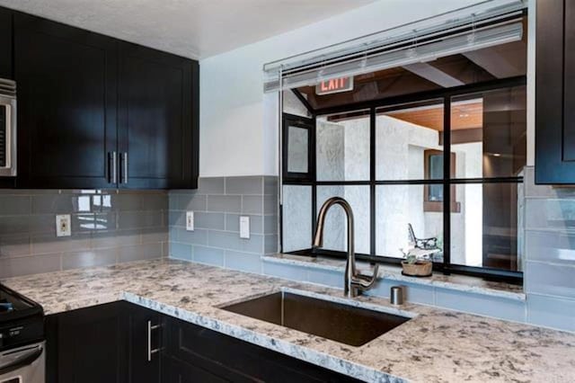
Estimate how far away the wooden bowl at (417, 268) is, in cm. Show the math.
Edge pixels: (401, 269), (432, 269)
True size ≈ 12.4 cm
Apparent size = 432 − 401 = 31 px
Focal length ≈ 410 px
Depth = focal length × true size ÷ apparent size = 410 × 12.4 ÷ 31 = 164.0 cm
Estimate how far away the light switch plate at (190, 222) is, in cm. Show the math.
Edge pixels: (190, 211), (190, 231)
True size ≈ 12.6 cm
Apparent size = 231 − 211 = 20 px
Depth = focal length × true size ÷ apparent size = 410 × 12.6 ÷ 20 = 258.3 cm
